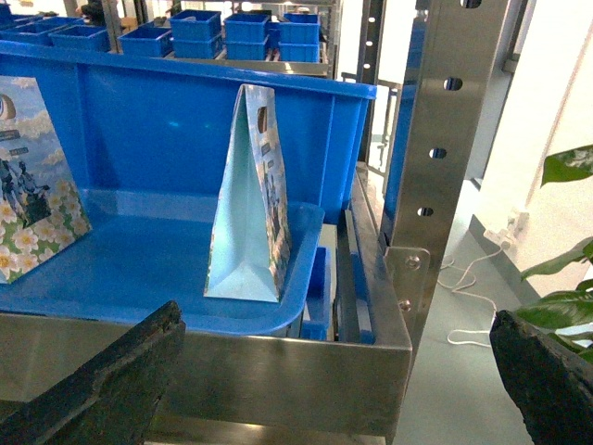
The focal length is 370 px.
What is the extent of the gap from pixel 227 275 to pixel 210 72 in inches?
9.50

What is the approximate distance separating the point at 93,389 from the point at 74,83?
0.46 m

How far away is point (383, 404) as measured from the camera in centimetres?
22.9

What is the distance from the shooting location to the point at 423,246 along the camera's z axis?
0.34m

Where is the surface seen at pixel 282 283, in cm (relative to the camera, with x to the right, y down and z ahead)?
(-1.7, 4.3, 30.5)

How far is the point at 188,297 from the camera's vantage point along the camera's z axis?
0.29m

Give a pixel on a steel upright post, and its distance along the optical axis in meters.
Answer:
(454,139), 0.289 meters

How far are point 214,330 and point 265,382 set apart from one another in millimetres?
46

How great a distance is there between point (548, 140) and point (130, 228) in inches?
55.04

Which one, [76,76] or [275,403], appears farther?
[76,76]

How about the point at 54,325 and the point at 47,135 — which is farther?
the point at 47,135

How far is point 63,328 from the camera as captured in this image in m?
0.22

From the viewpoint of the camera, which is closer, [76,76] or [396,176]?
[396,176]

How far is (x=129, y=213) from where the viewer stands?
1.461 ft

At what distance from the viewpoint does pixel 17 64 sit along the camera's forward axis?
1.369 feet

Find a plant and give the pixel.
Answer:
(567, 259)

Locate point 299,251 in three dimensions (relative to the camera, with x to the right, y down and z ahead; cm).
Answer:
(-0.3, 1.8, 33.1)

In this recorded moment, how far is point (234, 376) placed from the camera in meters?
0.23

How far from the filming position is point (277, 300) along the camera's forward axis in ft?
0.93
